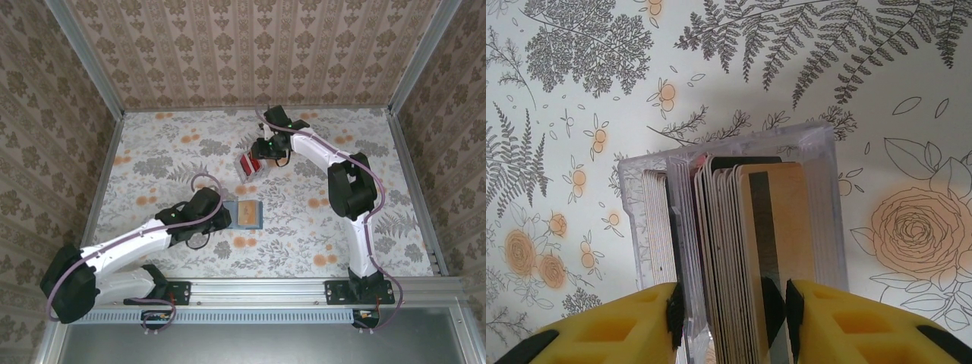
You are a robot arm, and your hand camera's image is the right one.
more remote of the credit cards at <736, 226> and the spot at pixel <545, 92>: the spot at pixel <545, 92>
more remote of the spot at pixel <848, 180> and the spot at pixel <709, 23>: the spot at pixel <709, 23>
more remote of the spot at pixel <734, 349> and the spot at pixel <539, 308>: the spot at pixel <539, 308>
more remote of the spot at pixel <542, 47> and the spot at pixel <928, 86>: the spot at pixel <542, 47>
